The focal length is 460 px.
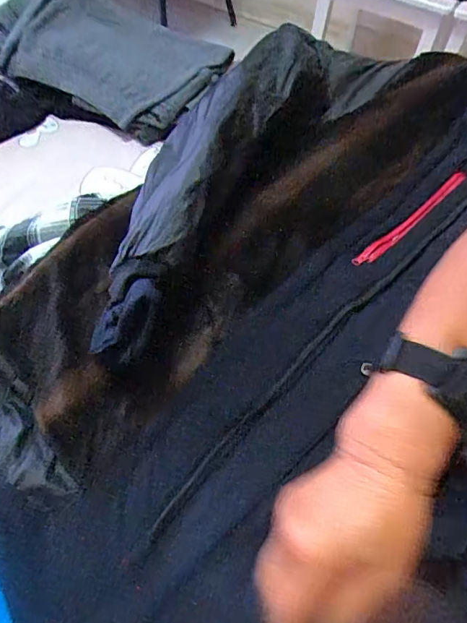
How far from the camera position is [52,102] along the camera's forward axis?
0.885m

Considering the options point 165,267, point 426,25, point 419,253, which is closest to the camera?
point 165,267

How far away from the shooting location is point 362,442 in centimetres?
27.4

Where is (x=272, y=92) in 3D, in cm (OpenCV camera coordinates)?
(4.1, -23.0, 49.2)

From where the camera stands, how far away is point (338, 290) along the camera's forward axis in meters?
0.446

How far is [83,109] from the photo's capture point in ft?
2.874

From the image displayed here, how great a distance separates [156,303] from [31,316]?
16.1 cm

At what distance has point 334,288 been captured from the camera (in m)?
0.447

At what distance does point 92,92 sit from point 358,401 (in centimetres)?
82.2

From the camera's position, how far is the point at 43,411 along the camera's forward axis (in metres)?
0.457

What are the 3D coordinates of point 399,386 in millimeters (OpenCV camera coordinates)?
(99, 45, 275)

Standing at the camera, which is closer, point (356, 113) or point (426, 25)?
point (356, 113)

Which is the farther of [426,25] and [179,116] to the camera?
[426,25]

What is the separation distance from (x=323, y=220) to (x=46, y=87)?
0.677 m

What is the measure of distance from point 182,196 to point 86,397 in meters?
0.214

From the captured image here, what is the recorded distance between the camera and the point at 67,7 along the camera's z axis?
977 mm

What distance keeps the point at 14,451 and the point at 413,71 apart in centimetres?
62.8

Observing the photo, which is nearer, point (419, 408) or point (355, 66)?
point (419, 408)

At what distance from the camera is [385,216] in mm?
486

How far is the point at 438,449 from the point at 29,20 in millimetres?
1090

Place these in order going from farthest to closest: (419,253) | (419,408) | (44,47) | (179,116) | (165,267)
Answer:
1. (44,47)
2. (179,116)
3. (419,253)
4. (165,267)
5. (419,408)

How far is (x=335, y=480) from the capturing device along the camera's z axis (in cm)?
27.1

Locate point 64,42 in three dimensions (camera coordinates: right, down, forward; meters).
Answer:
(-0.334, -0.531, 0.932)
